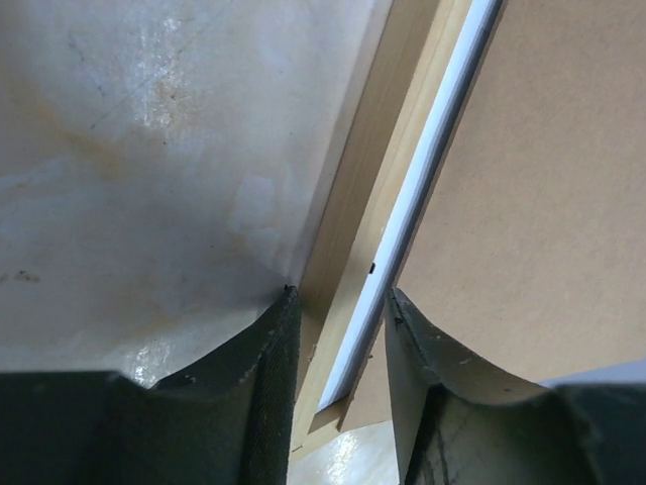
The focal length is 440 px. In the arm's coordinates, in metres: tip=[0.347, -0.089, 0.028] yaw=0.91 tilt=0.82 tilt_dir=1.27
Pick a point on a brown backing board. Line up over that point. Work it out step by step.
Brown backing board: at (606, 157)
Spot straight below the gripper: (344, 299)
Offset right in the image ≈ 0.162 m
Offset up in the image ≈ 0.010 m
Image right, in the arm's axes = (cos(yaw), sin(yaw)) = (cos(0.91), sin(0.91)) = (0.614, 0.790)
Image up, in the arm's axes = (-sin(yaw), cos(yaw)) = (-0.790, 0.614)
Move = offset right * image right + offset up * image up = 0.162 * (0.614, 0.790) + 0.010 * (-0.790, 0.614) = (0.092, 0.134) m
New position = tip + move = (0.347, -0.089) + (0.092, 0.134) = (0.439, 0.045) m
Distance to move = sqrt(0.092^2 + 0.134^2) = 0.163 m
Lined up to begin with (within 0.02 m)? 0.163 >= 0.02, so no
